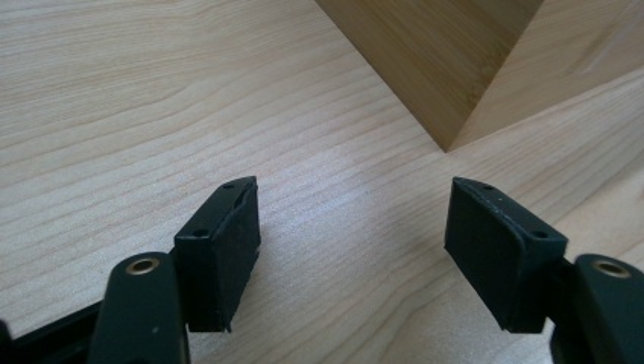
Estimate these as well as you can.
<question>Work out how far point (386, 222) is from the camera's viewpoint. Use m.</question>
<answer>0.114 m</answer>
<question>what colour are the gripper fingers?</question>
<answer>black</answer>
<question>Could you estimate how far point (439, 305) is from the camera (m)?</question>
<answer>0.101 m</answer>
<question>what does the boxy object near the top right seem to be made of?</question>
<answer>wood, maybe bamboo</answer>
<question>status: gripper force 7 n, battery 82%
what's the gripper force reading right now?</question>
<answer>7 n</answer>
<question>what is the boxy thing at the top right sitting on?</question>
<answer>it's sitting on a pale surface with a grain pattern.</answer>
